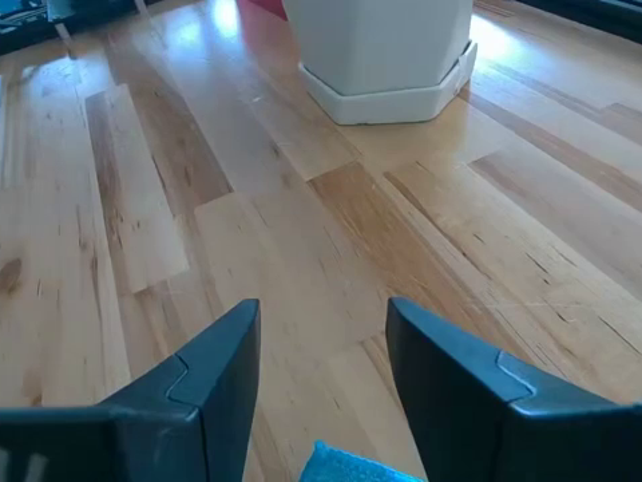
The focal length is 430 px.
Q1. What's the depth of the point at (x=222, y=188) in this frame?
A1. 288 mm

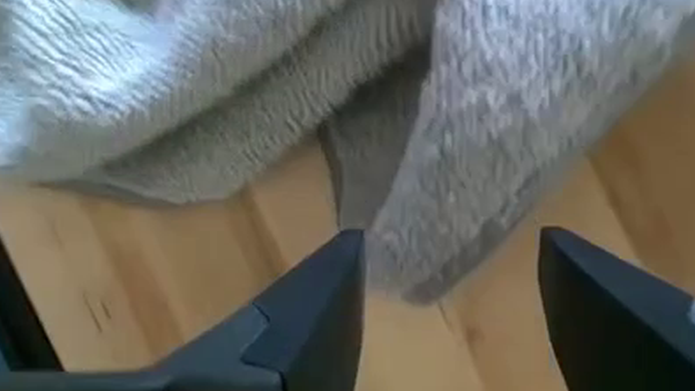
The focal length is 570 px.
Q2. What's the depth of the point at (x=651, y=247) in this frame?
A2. 133 mm

